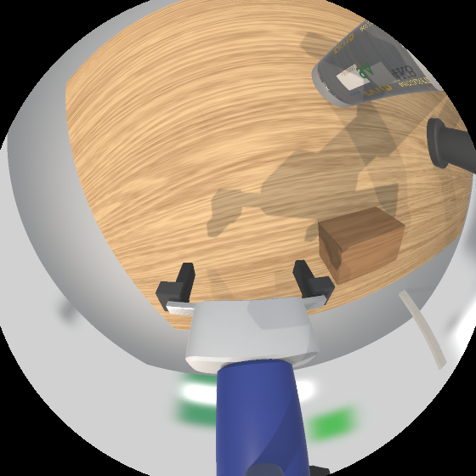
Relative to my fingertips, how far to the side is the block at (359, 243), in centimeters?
9.8 cm to the right
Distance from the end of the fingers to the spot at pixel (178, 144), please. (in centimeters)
13.6 cm
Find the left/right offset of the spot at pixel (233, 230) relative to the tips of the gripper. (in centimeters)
1.1 cm to the left
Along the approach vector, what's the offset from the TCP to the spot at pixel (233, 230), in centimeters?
3.3 cm
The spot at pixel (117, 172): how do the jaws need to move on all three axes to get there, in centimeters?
14.5 cm to the left, 10.1 cm up, 4.0 cm forward
